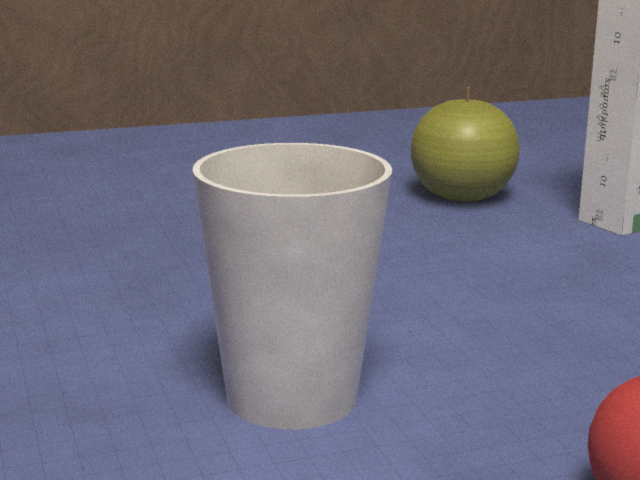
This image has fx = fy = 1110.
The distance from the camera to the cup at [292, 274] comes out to 0.466 m.
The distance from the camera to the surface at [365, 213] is 0.468 m.
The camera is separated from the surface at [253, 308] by 0.477 m.
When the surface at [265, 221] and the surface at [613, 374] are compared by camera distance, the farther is the surface at [613, 374].
